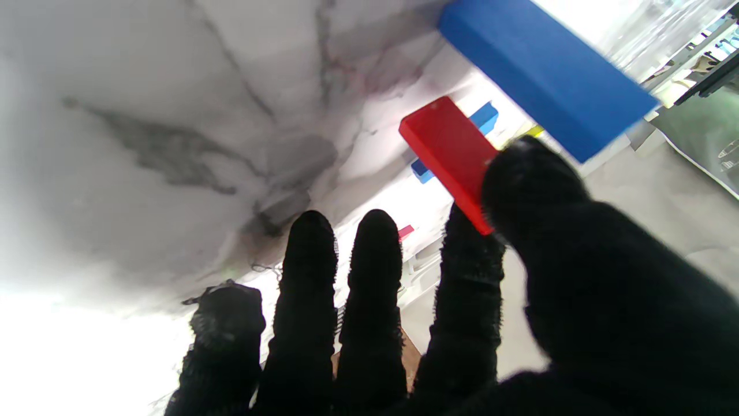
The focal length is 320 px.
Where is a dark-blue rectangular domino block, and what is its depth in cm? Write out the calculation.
Position in the image: (575, 94)
Endpoints: (512, 98), (571, 33)
Apparent size = sqrt((571 - 512)^2 + (98 - 33)^2) = 88 px
Real size: about 1.8 cm
Distance = focal length * real size / apparent size = 320 * 1.8 / 88 = 6.5 cm
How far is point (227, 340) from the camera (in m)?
0.103
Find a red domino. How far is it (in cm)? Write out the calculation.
Position in the image: (445, 139)
Endpoints: (440, 181), (488, 142)
Apparent size = sqrt((488 - 440)^2 + (181 - 142)^2) = 62 px
Real size: about 2.0 cm
Distance = focal length * real size / apparent size = 320 * 2.0 / 62 = 10.3 cm
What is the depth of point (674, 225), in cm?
79.7
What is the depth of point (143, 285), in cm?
8.6
